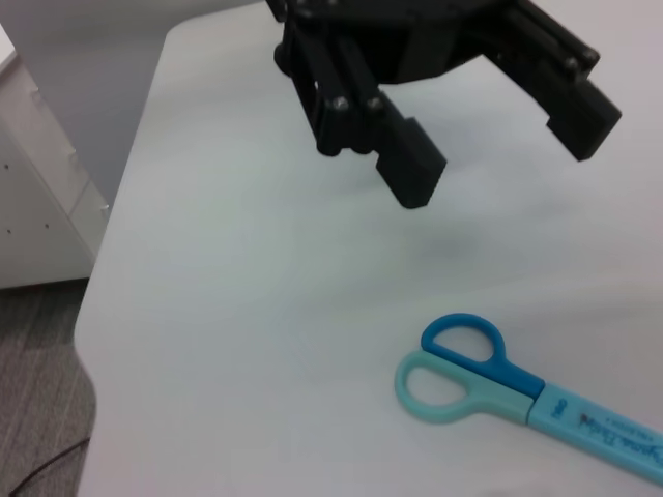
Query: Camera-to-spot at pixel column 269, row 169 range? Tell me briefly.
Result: The depth is 38.8 cm.
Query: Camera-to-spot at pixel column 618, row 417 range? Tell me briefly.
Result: The depth is 21.8 cm.
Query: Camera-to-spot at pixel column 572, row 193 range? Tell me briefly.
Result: The depth is 31.6 cm.
